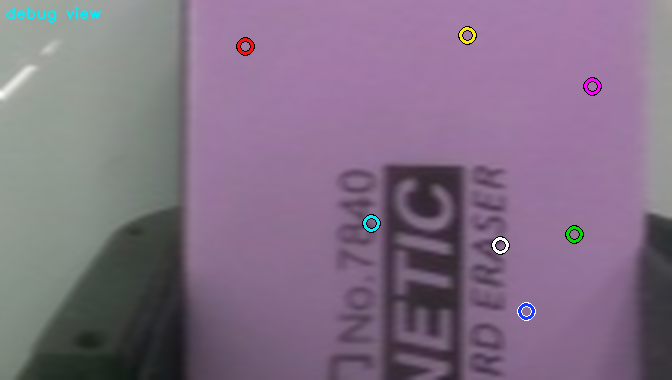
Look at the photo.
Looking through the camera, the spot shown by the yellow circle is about 8.7 cm away.
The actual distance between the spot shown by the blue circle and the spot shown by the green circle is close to 1.0 cm.
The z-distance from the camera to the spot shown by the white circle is 8.6 cm.
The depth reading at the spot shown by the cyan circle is 8.5 cm.
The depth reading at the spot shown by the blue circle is 8.5 cm.
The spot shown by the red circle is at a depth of 8.5 cm.
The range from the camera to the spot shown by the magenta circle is 8.8 cm.
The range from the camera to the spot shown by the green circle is 8.7 cm.
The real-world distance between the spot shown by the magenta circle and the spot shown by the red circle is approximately 3.8 cm.
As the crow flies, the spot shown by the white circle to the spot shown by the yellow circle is 2.3 cm.
